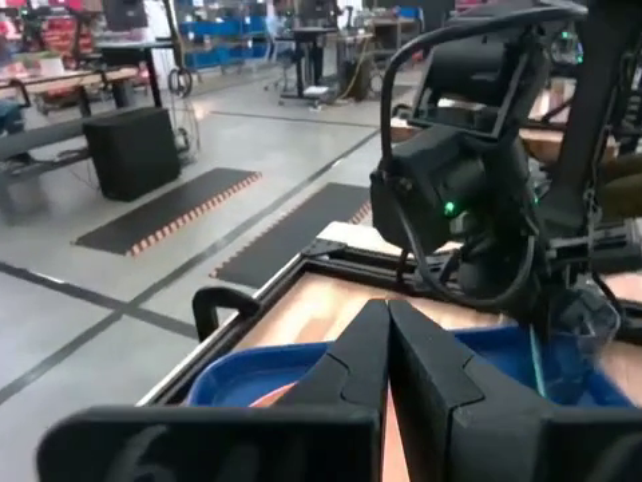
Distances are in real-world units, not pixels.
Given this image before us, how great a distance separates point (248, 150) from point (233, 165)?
1.398ft

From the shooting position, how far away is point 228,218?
9.529ft

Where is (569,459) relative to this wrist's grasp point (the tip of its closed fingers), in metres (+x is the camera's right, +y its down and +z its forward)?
(0.003, -0.001, -0.074)

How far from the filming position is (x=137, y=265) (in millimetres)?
2439

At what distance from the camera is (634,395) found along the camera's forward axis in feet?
1.477

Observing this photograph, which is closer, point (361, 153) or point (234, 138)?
point (361, 153)

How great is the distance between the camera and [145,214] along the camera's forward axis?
302.7 centimetres

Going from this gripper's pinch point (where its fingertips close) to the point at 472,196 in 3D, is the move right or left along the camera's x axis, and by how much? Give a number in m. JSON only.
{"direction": "right", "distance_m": 0.088}

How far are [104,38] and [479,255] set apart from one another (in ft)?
13.854

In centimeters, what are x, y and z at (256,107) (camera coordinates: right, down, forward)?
(-81.0, -167.8, 553.3)

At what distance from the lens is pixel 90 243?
8.826 ft

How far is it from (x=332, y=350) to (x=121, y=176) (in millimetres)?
3402

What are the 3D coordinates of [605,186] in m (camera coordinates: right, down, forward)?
(1.177, -0.225, 1.707)

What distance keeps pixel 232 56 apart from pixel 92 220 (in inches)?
136.22

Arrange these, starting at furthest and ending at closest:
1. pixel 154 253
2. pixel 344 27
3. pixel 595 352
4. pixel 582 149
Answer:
pixel 344 27
pixel 154 253
pixel 582 149
pixel 595 352

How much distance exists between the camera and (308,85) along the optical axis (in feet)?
18.817

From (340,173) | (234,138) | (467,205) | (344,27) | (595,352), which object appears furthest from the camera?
(344,27)

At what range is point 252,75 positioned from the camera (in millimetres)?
6058

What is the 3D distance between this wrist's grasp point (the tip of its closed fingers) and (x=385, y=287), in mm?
554

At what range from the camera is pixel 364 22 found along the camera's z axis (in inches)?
201.81

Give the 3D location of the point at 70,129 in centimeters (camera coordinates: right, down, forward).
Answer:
(-183.9, -82.2, 329.8)

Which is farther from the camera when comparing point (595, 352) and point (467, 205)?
point (595, 352)

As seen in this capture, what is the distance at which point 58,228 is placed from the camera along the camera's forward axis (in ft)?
9.505

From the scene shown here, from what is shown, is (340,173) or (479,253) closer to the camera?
(479,253)

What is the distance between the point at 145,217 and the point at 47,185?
1.199 meters

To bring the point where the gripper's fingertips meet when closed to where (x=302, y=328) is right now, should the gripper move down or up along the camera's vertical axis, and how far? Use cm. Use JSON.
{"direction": "down", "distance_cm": 9.7}

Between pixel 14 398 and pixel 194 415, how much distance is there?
2014mm
